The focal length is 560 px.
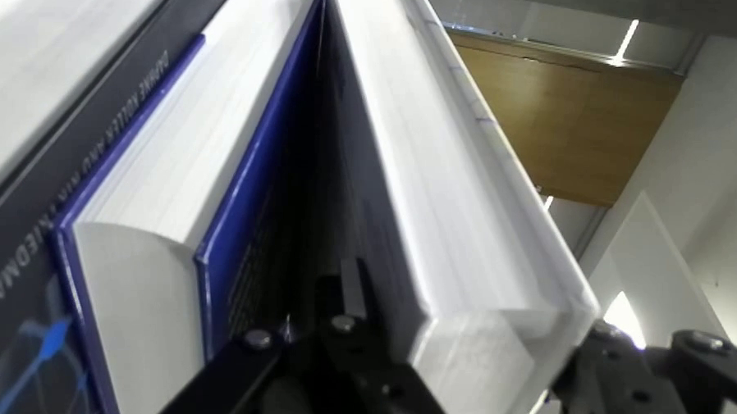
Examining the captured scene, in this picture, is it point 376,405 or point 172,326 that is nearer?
point 376,405

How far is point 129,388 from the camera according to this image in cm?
16.9

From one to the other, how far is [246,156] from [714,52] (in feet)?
13.677

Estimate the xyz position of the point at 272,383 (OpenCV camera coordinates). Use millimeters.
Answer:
(-19, 35, 110)

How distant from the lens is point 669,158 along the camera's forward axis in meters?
3.748

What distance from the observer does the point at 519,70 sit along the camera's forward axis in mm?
3838

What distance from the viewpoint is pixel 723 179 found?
10.586 ft

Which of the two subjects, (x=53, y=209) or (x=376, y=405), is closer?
(x=376, y=405)

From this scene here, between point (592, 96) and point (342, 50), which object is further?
point (592, 96)

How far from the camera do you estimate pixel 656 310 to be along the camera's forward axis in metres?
2.907

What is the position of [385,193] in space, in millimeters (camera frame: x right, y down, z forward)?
(4, -3, 137)

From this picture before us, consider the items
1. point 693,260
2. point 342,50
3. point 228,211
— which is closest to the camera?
point 228,211

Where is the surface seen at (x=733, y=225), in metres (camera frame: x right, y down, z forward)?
(1.862, 0.101, 3.062)

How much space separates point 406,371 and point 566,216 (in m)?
4.600

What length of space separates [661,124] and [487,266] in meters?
4.303

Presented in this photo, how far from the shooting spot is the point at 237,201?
0.466ft

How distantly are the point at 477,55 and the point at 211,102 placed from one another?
385.6cm

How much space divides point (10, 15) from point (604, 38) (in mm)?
4078

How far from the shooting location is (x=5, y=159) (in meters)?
0.112

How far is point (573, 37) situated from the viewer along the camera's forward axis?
3.782 m

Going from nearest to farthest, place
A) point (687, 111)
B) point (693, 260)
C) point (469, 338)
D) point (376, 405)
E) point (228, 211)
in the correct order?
point (376, 405)
point (469, 338)
point (228, 211)
point (693, 260)
point (687, 111)

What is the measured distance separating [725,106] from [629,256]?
101.0 centimetres

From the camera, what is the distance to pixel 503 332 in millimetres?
113
